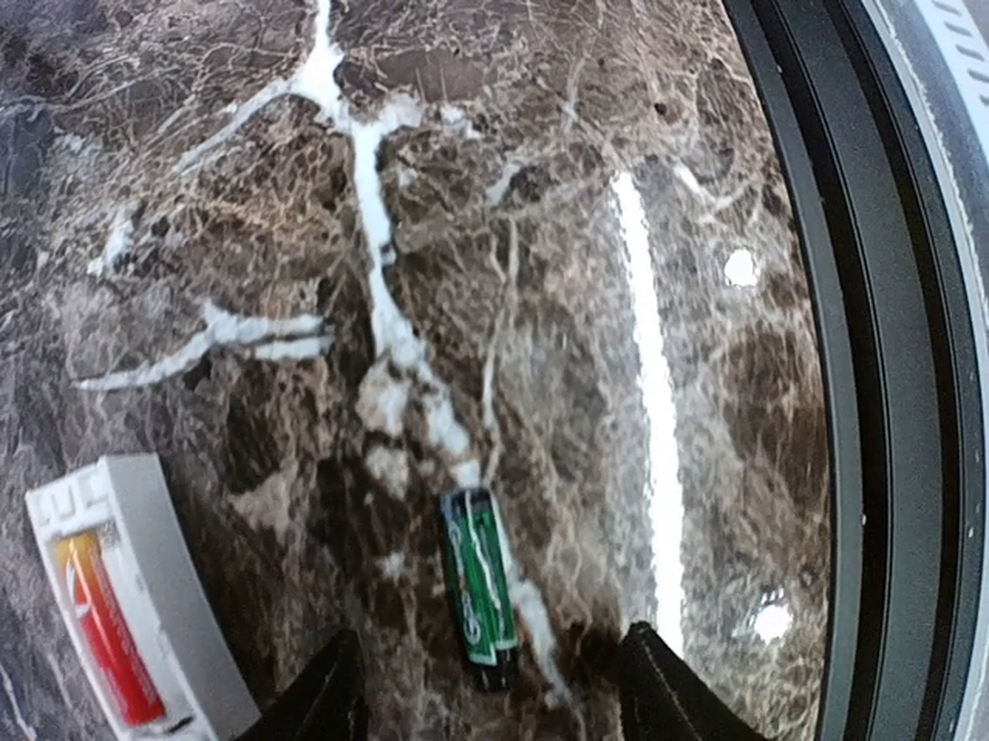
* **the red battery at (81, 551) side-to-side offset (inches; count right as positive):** -3.4
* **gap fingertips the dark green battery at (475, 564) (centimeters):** 1.8
